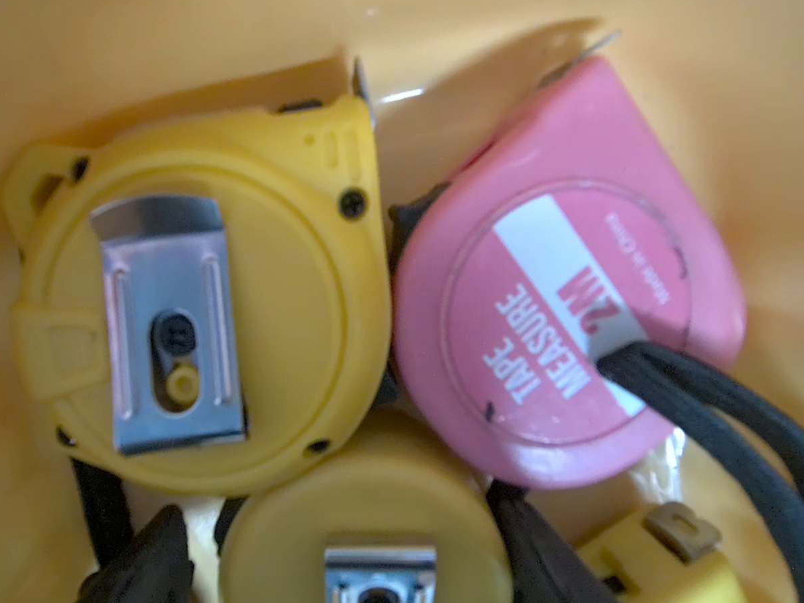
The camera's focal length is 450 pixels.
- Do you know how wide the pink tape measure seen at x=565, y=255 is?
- The breadth of the pink tape measure seen at x=565, y=255 is about 5.5 centimeters.
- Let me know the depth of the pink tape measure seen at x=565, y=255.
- Along the camera's viewing axis, the pink tape measure seen at x=565, y=255 is 7.5 centimeters out.
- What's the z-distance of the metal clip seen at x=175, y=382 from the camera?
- In this image, the depth of the metal clip seen at x=175, y=382 is roughly 6.9 centimeters.
